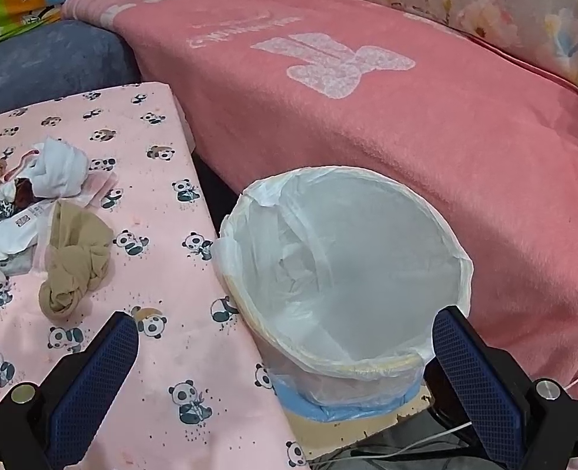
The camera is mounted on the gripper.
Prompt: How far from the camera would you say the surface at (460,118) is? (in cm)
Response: 48.5

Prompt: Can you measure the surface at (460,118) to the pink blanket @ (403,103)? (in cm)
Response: 9.3

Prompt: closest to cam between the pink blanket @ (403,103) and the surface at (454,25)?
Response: pink blanket @ (403,103)

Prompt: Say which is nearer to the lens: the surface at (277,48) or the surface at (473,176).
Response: surface at (473,176)

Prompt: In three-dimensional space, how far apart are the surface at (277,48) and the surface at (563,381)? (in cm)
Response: 66.4

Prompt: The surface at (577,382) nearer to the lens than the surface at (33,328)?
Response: No.

